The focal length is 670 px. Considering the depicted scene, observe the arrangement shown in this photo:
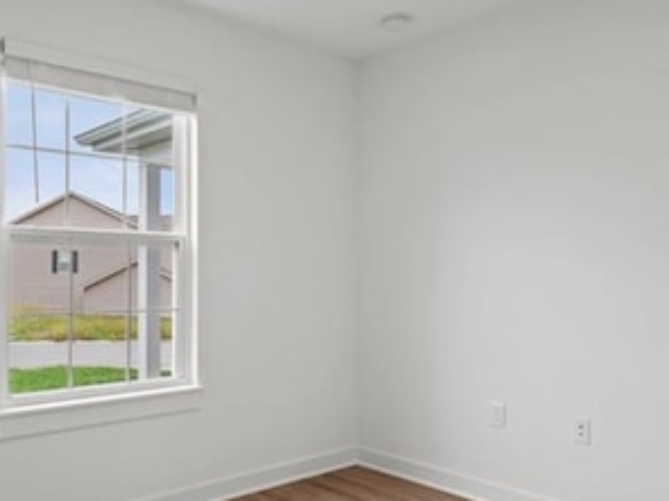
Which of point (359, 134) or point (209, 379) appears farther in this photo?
point (359, 134)

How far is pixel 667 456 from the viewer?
301cm

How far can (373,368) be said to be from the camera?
13.6 feet

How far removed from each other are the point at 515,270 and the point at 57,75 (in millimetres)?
2374

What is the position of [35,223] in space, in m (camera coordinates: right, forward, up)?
(-1.31, 2.79, 0.12)

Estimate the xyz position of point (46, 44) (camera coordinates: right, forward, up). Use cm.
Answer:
(-124, 277, 89)

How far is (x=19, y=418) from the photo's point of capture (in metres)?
2.60

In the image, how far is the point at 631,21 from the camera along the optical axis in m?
3.17

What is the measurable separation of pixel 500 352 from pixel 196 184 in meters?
1.77

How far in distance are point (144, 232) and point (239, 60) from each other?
108 centimetres

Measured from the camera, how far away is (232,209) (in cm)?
354

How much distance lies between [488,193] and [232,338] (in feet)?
5.03

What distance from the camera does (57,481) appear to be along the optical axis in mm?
2736

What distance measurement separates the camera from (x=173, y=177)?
3.39 metres

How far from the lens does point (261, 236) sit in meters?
3.69

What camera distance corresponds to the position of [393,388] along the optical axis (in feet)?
13.2

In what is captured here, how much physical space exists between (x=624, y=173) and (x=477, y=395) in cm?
130

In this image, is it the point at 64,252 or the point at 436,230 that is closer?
the point at 64,252

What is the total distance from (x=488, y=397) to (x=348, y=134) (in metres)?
1.75

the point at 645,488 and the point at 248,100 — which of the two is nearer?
the point at 645,488

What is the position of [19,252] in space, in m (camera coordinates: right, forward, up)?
(-1.37, 2.75, -0.01)
